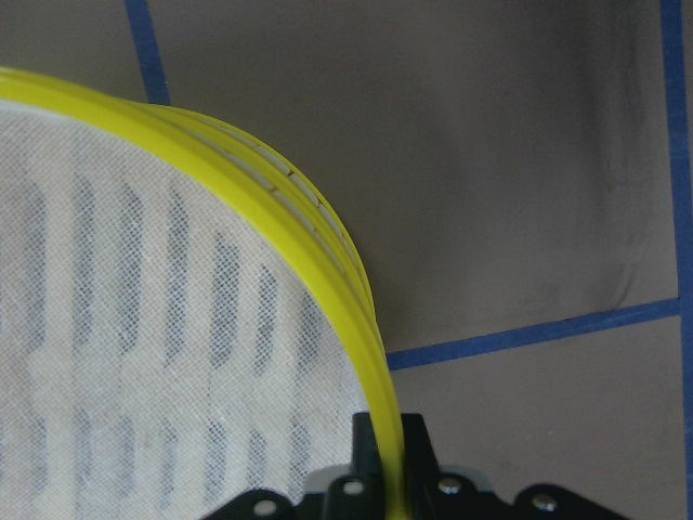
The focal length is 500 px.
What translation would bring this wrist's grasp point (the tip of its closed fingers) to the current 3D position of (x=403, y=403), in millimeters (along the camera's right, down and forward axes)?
(16, 17, 104)

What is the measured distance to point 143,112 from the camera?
0.117 m

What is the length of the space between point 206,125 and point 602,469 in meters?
0.272

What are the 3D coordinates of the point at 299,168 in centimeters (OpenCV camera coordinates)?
(-2.5, -4.2, 23.7)

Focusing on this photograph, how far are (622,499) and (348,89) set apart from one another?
10.61 inches

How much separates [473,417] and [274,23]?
0.720ft

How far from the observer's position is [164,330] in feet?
0.508

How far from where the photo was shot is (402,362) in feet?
0.849

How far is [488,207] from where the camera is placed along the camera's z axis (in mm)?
245

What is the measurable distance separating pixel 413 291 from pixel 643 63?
0.154 meters

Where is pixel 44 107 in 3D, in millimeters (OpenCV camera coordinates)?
(-70, -34, 113)

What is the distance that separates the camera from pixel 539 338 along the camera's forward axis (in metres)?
0.260

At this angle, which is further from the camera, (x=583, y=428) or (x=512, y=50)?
(x=583, y=428)

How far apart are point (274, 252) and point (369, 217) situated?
0.102m

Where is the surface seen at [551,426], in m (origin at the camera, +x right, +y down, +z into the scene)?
(0.107, 0.092, 0.270)

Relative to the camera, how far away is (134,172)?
14.2 cm

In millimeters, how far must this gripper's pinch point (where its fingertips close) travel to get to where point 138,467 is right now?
82

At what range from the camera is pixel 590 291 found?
0.256 metres

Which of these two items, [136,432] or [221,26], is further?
[221,26]

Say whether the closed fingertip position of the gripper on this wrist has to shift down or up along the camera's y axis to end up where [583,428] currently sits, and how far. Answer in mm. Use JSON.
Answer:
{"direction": "down", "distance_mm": 33}

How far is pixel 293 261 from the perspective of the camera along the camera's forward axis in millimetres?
119

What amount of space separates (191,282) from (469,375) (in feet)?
0.541

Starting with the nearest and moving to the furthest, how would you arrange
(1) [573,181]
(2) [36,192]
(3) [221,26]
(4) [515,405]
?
(2) [36,192]
(3) [221,26]
(1) [573,181]
(4) [515,405]

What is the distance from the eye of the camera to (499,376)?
26.3cm

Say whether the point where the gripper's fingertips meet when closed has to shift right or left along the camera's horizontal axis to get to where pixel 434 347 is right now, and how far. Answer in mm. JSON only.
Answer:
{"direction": "right", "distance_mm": 31}

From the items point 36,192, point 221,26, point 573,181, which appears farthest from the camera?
point 573,181

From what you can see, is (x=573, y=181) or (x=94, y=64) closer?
(x=94, y=64)
